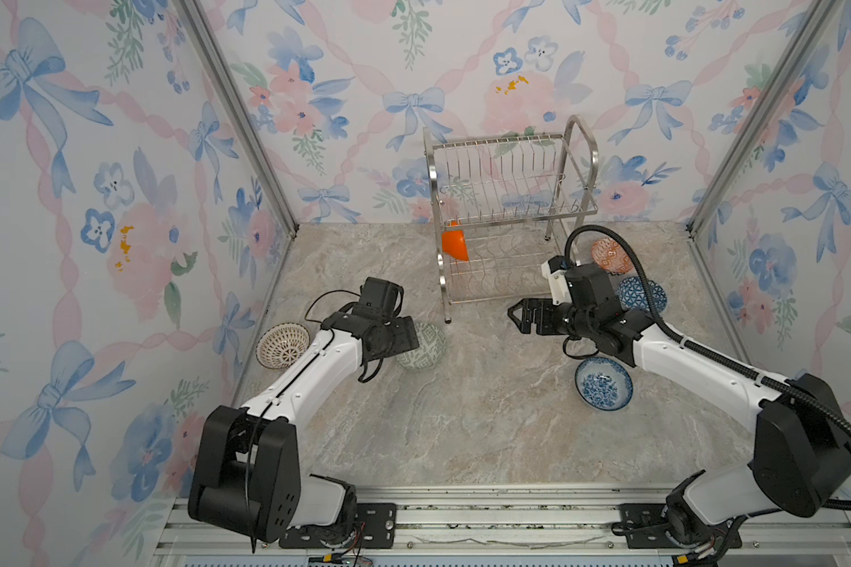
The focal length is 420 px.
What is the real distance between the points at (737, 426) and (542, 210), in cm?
69.8
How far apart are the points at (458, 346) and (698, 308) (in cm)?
60.5
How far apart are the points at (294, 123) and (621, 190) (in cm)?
86.8
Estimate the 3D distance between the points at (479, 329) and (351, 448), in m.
0.379
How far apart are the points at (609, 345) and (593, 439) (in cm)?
33.0
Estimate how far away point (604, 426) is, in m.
0.873
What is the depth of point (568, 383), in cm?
92.8
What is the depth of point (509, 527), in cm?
77.0
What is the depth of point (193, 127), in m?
0.842
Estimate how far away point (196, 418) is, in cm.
84.3
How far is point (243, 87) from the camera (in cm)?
93.6
